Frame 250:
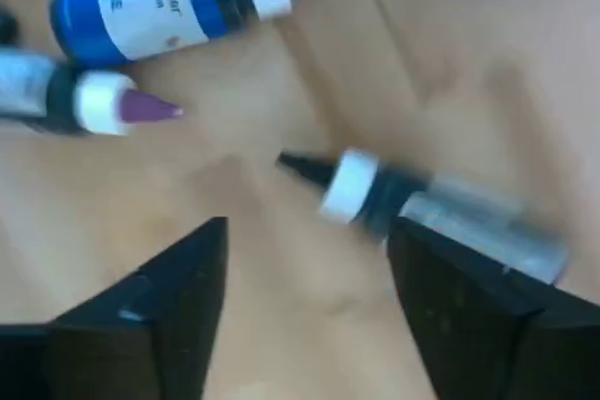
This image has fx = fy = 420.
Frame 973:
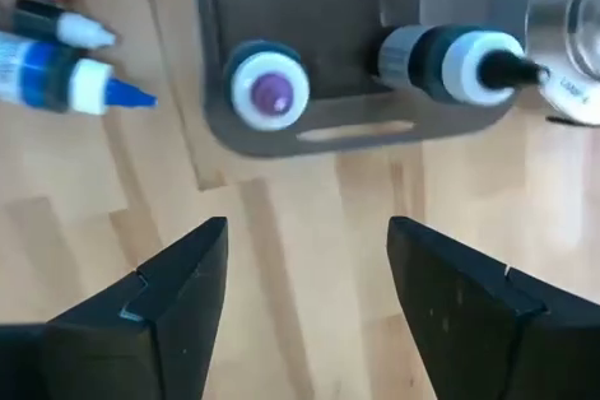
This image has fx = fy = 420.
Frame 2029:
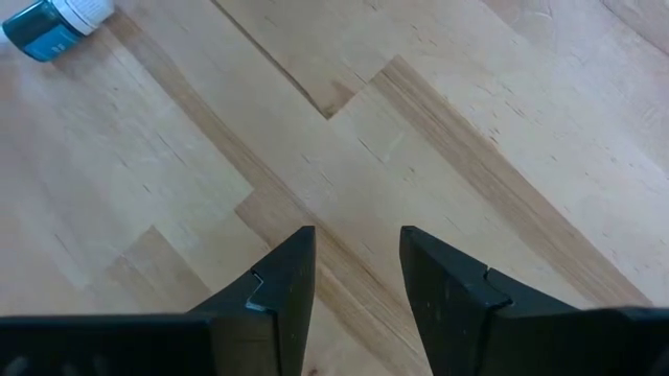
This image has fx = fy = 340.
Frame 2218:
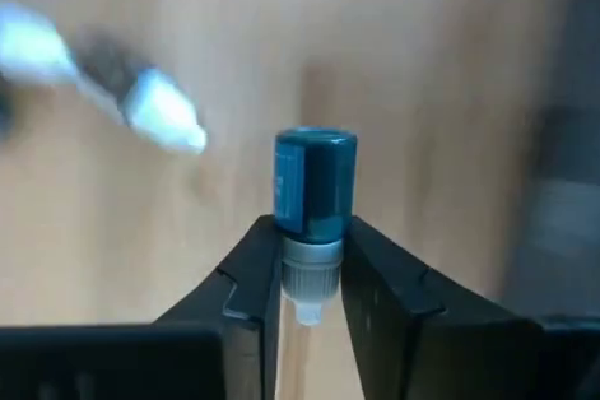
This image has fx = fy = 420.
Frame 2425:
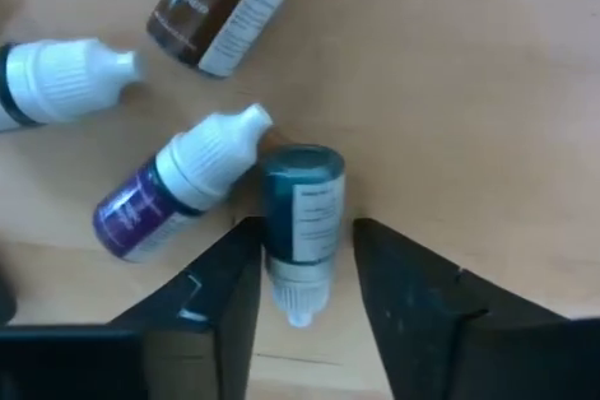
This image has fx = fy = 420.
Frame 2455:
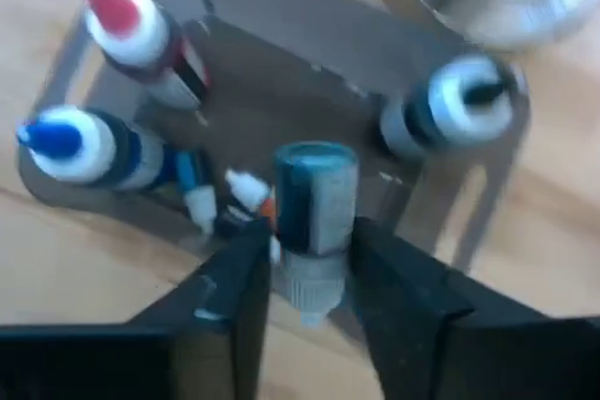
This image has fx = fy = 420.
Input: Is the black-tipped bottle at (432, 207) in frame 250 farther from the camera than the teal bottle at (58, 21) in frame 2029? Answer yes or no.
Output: yes
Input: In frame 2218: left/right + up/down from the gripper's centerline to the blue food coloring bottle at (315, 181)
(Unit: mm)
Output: left by 3 millimetres; up by 24 millimetres
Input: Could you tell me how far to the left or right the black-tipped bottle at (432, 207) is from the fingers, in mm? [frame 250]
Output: right by 59 millimetres
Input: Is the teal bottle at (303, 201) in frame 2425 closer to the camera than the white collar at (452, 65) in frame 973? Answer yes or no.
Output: yes
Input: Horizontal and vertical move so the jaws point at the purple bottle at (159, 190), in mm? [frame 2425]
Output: left by 36 millimetres; up by 21 millimetres
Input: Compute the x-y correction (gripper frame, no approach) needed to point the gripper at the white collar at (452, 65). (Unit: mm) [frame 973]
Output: right by 58 millimetres; up by 37 millimetres
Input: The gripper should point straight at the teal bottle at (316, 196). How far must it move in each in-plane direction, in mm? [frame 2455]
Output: left by 2 millimetres; up by 19 millimetres
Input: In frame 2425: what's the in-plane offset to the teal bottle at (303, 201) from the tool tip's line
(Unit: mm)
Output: left by 5 millimetres; up by 18 millimetres
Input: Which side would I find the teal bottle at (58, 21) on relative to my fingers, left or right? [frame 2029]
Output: left
